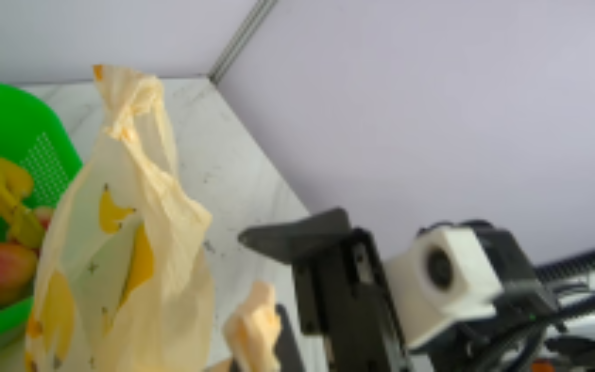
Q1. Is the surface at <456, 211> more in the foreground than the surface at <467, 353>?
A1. no

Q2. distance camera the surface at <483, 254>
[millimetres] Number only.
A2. 163

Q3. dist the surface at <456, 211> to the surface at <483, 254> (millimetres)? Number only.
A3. 681

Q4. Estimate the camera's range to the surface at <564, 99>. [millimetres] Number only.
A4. 639

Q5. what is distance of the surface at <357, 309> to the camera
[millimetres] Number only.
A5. 214

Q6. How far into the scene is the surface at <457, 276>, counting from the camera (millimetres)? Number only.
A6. 154

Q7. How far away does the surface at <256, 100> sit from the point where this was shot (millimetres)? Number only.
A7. 880

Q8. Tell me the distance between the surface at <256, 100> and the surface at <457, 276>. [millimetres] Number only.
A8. 805

